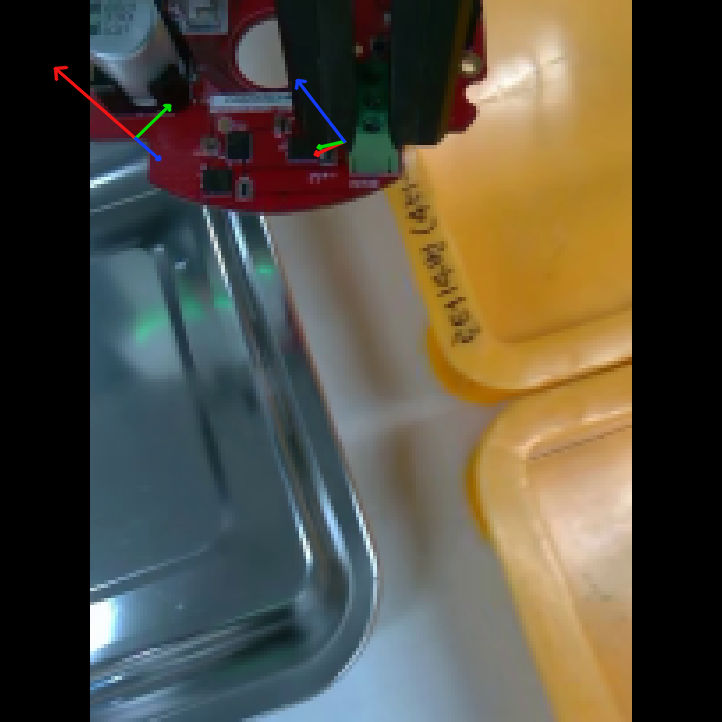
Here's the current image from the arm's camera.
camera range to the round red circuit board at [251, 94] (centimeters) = 11.8
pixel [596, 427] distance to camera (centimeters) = 15.5
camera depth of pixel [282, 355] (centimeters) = 19.8
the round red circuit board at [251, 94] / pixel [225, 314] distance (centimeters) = 12.6
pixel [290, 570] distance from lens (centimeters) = 20.3
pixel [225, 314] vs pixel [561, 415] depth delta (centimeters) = 8.0
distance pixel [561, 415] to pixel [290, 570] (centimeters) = 12.3
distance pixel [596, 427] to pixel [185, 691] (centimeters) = 16.6
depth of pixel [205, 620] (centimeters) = 19.9
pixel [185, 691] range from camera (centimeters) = 17.5
